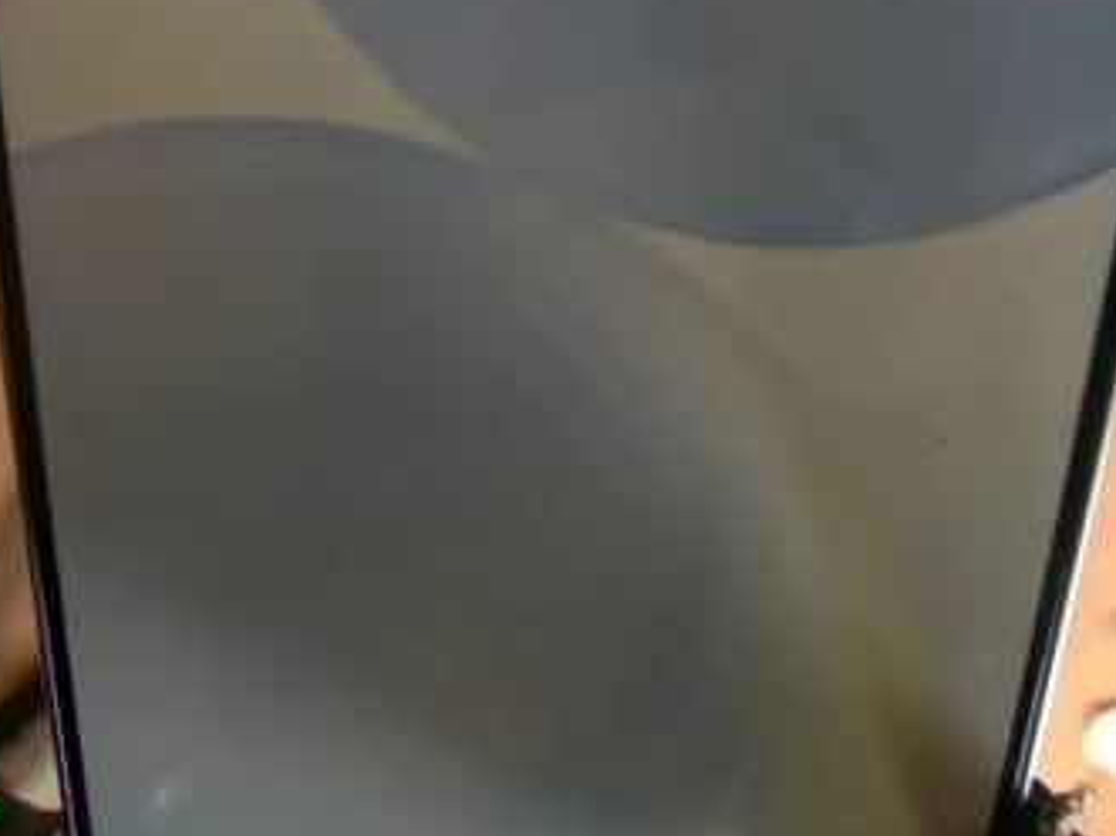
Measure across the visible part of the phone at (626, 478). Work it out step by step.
True size: about 7.8 cm
Opposite edges: (21, 478), (1094, 478)
Size in the image = 1094 - 21 = 1073 px
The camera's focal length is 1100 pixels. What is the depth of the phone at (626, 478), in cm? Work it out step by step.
Depth = focal length * true size / size in the image = 1100 * 7.8 / 1073 = 8.0 cm
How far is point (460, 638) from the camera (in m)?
0.084
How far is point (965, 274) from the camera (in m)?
0.073
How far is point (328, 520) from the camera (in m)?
0.081
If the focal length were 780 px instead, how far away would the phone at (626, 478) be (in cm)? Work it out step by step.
Depth = focal length * true size / size in the image = 780 * 7.8 / 1073 = 5.7 cm
